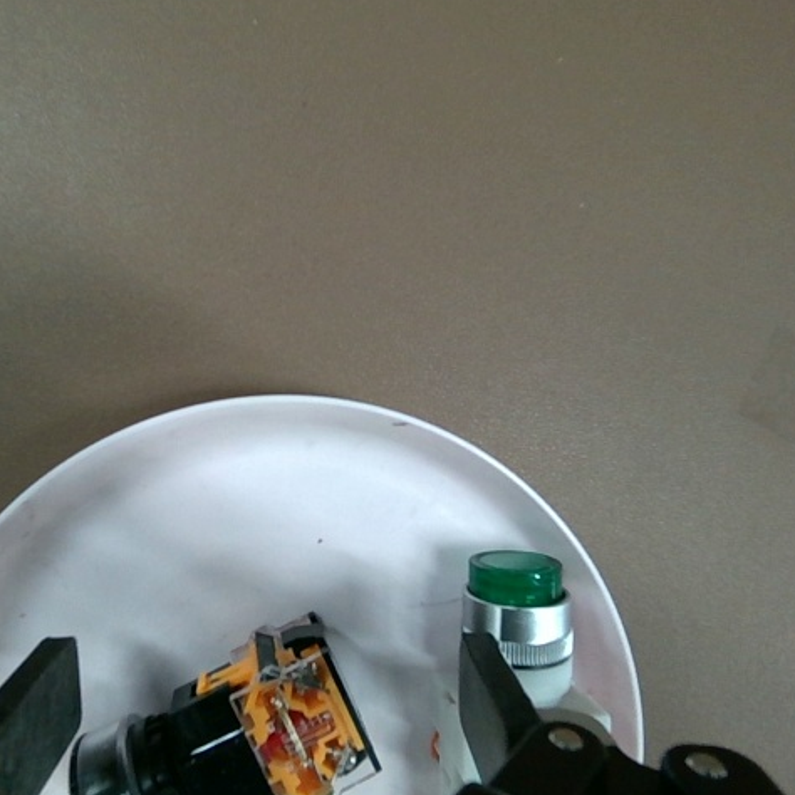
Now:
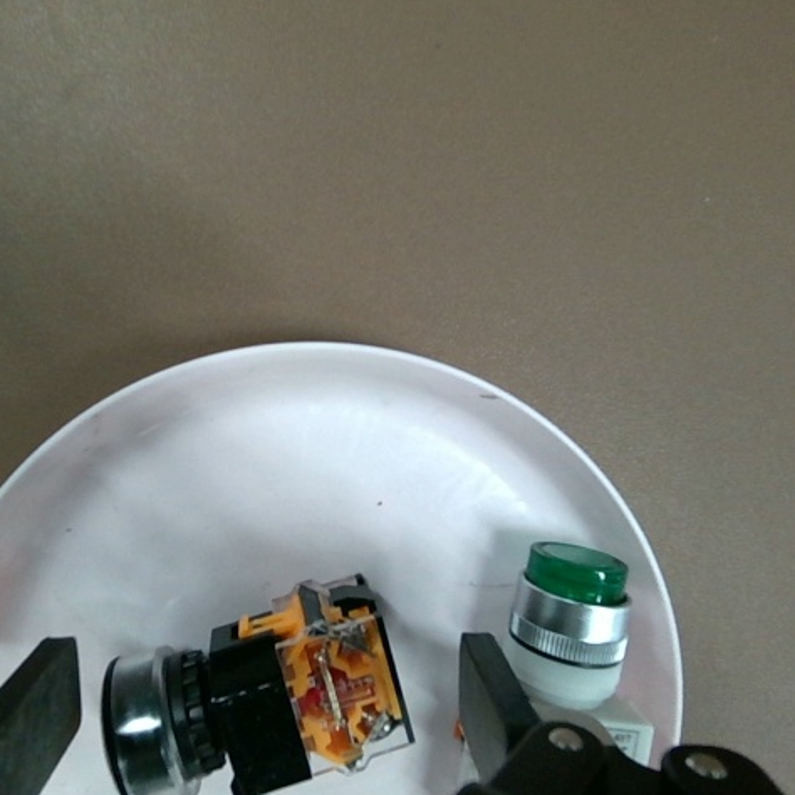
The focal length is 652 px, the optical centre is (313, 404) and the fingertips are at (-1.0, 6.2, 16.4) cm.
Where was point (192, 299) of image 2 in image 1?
[109, 375]
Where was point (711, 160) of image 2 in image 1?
[579, 168]
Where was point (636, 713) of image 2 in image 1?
[594, 705]
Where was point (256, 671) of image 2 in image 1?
[215, 725]
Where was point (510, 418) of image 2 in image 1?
[428, 441]
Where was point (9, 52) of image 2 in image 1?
out of view
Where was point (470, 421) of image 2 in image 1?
[393, 449]
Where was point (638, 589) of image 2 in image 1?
[576, 583]
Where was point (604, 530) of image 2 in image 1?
[537, 532]
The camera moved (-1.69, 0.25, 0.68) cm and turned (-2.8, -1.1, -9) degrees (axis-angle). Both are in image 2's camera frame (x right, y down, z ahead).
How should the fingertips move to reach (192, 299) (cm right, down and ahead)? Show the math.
In image 1: (109, 375)
Lens distortion: small
Without the rotation = (109, 375) rotated by (2.8, 1.1, 9) degrees = (131, 313)
Disparity in x = 131 - 192 = -61 px
Pixels from centre = 131 - 313 = -182 px
Depth = (focal length * move right - pixels from centre * move ahead) / disparity = (652 * (-1.69) - (-182) * 0.68) / (-61) = (-1101.88 - (-123.76)) / (-61) = -978.12 / (-61) = 16.0 cm
Right of the camera = (x - centre x) * depth / focal length = (192 - 313) * 16.0 / 652 = -3.0 cm
Down from the camera = (y - centre y) * depth / focal length = (299 - 404) * 16.0 / 652 = -2.6 cm
Offset = (right, down, depth) - fingertips = (-3.0, -2.6, 16.0) - (-1.0, 6.2, 16.4) = (-2.0, -8.8, -0.4) cm
Between the fingers? no
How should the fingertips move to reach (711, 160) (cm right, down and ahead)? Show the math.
In image 1: (579, 168)
Lens distortion: small
Without the rotation = (579, 168) rotated by (2.8, 1.1, 9) degrees = (636, 176)
Disparity in x = 636 - 711 = -75 px
Pixels from centre = 636 - 313 = 323 px
Depth = (focal length * move right - pixels from centre * move ahead) / disparity = (652 * (-1.69) - 323 * 0.68) / (-75) = (-1101.88 - 219.64) / (-75) = -1321.52 / (-75) = 17.6 cm
Right of the camera ≈ 10.9 cm
Down from the camera ≈ -6.7 cm
Offset = (right, down, depth) - fingertips = (10.9, -6.7, 17.6) - (-1.0, 6.2, 16.4) = (11.9, -12.9, 1.2) cm
Between the fingers? no
